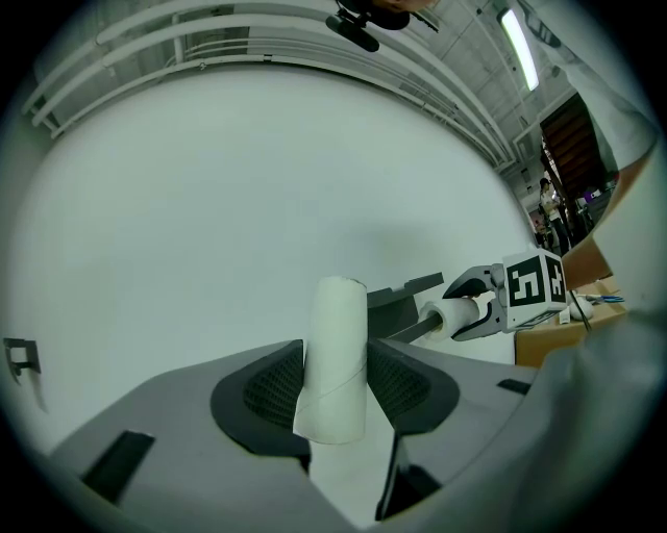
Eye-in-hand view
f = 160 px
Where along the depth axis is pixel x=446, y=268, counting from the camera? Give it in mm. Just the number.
424
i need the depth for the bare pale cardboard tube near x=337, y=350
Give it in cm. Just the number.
10.2
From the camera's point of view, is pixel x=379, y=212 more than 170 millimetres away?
Yes
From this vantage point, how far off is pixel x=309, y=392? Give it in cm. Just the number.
9.6
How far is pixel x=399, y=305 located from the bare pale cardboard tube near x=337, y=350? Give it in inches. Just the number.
10.0
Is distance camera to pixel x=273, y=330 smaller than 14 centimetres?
No
